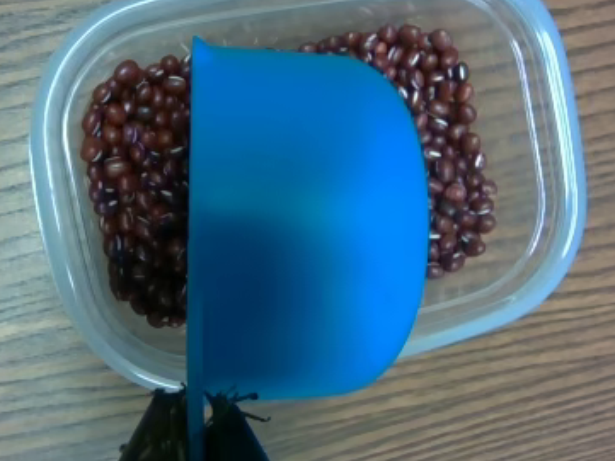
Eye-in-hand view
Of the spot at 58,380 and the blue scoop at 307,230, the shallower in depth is the blue scoop at 307,230.
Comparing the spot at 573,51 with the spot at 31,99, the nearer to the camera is the spot at 31,99.
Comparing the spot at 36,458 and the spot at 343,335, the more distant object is the spot at 36,458.
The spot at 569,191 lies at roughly 18.4 cm from the camera.
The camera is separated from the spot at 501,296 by 18.1 cm.
